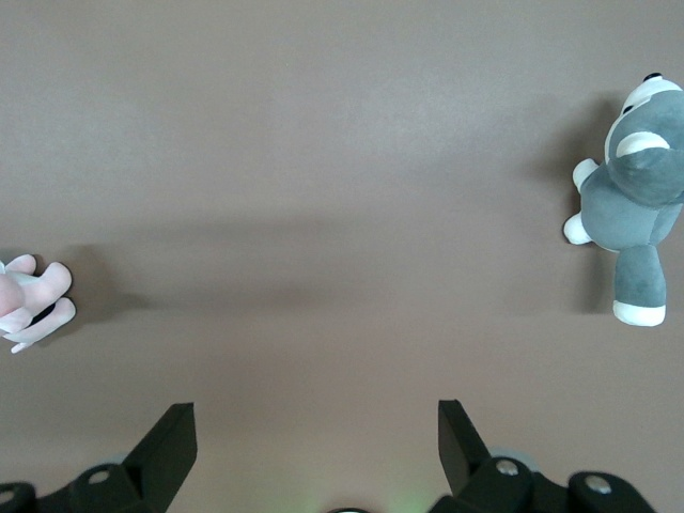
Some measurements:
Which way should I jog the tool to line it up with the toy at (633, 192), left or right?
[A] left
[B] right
[B] right
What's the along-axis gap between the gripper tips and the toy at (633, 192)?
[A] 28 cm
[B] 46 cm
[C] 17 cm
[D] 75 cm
[A] 28 cm
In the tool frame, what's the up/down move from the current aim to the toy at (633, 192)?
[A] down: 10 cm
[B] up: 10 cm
[B] up: 10 cm
